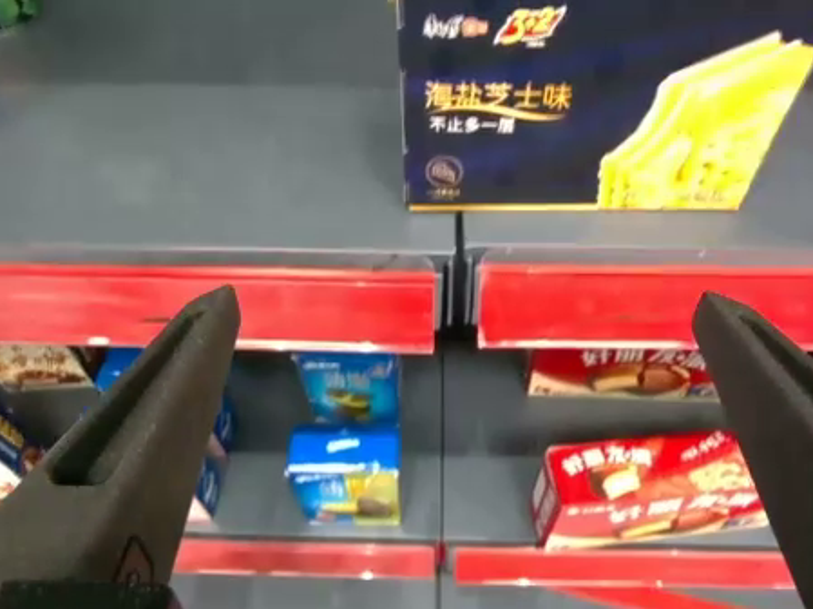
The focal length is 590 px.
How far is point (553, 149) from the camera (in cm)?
25.0
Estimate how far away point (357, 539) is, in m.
0.601
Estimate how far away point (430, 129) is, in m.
0.244
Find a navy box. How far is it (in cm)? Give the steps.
Position in the image: (612, 100)
Endpoints: (401, 106), (790, 106)
Size in the image = 790 - 401 = 389 px
Actual size: about 15.5 cm
Distance from the camera = focal length * actual size / size in the image = 590 * 15.5 / 389 = 23.5 cm
